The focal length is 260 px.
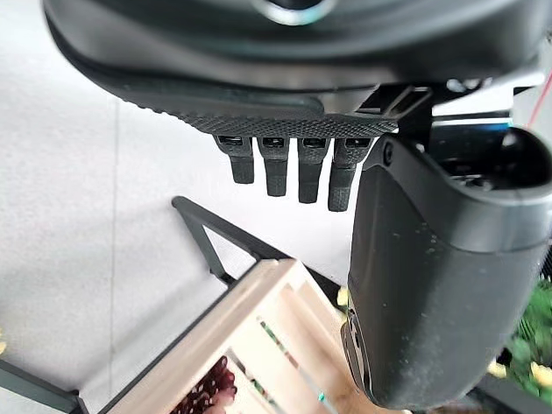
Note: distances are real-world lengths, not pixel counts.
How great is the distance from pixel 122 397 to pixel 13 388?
31.7 cm

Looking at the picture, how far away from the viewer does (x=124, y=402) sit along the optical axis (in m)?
0.33

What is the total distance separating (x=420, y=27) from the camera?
0.128ft

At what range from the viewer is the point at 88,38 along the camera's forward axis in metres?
0.05

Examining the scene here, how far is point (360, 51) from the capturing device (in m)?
0.04

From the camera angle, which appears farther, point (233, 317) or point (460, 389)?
point (233, 317)

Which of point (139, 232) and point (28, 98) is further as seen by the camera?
point (139, 232)

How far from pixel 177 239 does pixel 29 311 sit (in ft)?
0.96

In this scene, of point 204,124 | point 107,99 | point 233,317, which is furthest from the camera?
point 107,99

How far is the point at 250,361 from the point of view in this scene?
1.360ft

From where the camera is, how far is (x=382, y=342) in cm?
7.2

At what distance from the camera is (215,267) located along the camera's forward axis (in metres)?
0.77

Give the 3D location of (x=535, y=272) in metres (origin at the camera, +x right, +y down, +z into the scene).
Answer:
(0.050, 0.013, 0.048)

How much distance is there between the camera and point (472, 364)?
0.195 ft

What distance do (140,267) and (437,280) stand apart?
2.225ft

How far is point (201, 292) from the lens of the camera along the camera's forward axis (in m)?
0.79

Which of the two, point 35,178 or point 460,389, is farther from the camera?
point 35,178

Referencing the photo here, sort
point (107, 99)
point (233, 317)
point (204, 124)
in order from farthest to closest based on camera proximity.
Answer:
point (107, 99) > point (233, 317) > point (204, 124)

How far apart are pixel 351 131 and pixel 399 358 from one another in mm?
66

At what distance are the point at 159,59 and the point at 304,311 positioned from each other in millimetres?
433

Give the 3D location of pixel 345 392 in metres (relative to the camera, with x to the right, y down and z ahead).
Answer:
(0.137, 0.363, 0.500)

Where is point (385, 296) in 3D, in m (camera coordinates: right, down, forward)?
(0.029, 0.023, 0.068)

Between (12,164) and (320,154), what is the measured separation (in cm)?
51.0
